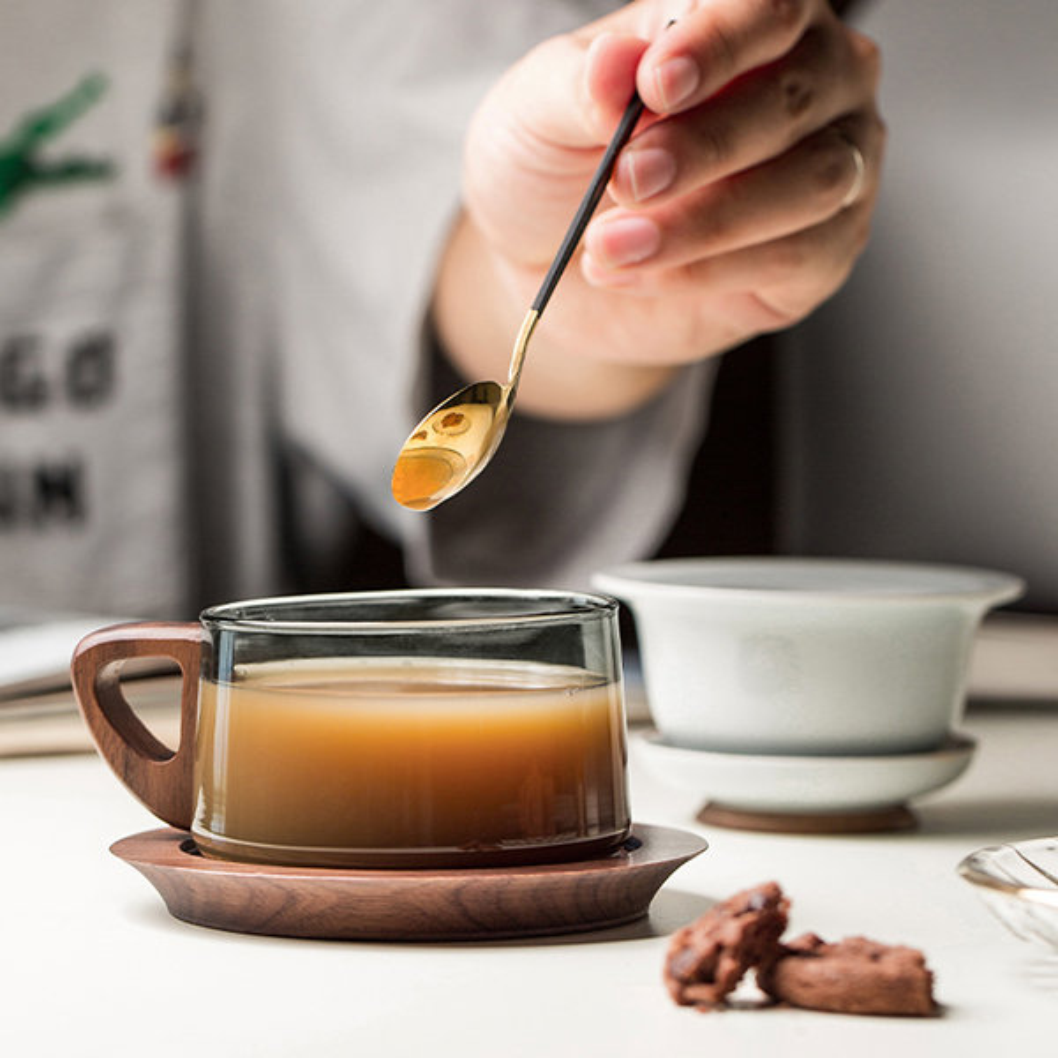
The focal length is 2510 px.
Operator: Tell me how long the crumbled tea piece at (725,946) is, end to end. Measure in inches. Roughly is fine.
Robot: 1in.
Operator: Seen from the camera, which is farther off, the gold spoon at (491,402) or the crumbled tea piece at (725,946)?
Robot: The gold spoon.
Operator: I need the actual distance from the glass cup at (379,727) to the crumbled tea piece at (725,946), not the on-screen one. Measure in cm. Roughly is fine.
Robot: 8cm.
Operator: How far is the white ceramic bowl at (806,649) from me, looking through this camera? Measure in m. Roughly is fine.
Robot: 0.62m.
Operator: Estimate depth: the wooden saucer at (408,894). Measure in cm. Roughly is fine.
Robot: 50cm.
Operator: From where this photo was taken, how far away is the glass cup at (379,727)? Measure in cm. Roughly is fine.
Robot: 50cm.
